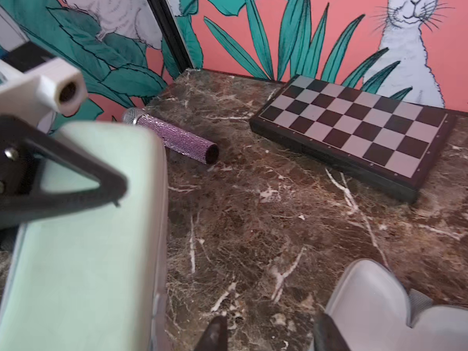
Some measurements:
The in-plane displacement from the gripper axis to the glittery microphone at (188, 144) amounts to 5.5 inches to the left and 2.5 inches down.
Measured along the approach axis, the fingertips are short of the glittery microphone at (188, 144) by 14.1 inches.
